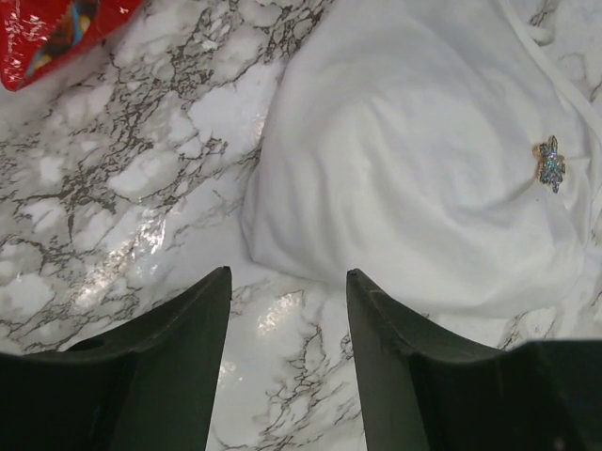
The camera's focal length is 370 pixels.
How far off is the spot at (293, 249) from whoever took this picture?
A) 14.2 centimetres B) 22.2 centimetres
B
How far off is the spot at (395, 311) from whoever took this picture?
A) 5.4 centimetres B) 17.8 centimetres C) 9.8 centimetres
C
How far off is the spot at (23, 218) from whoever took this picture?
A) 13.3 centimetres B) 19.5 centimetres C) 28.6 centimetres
B
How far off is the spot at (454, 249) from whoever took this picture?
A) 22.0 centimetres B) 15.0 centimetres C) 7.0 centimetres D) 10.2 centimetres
A
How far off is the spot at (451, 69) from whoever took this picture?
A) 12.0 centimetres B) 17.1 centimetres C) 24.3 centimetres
C
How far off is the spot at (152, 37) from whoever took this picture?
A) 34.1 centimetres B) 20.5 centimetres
B
